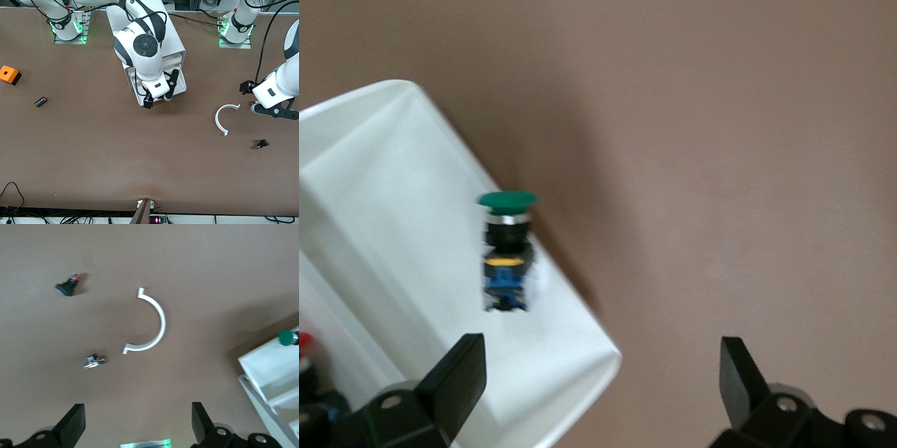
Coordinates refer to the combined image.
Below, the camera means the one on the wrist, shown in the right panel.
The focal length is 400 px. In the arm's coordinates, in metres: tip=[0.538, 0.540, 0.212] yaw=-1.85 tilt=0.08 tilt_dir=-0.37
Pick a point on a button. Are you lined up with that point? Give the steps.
Button: pixel (506, 251)
Going straight down, the gripper lands at: (618, 254)
Offset right in the image ≈ -0.073 m
Offset up in the image ≈ 0.022 m
Image right, in the arm's axes = (cos(yaw), sin(yaw)) = (cos(-1.85), sin(-1.85)) = (-0.276, -0.961)
Image up, in the arm's axes = (-sin(yaw), cos(yaw)) = (0.961, -0.276)
Move = offset right × image right + offset up × image up = -0.073 × (-0.276, -0.961) + 0.022 × (0.961, -0.276) = (0.041, 0.064) m
Goal = tip + move = (0.538, 0.540) + (0.041, 0.064) = (0.579, 0.604) m
Length of the move = √(0.041² + 0.064²) = 0.076 m
Lined up (within 0.02 m)? 0.076 ≥ 0.02, so no
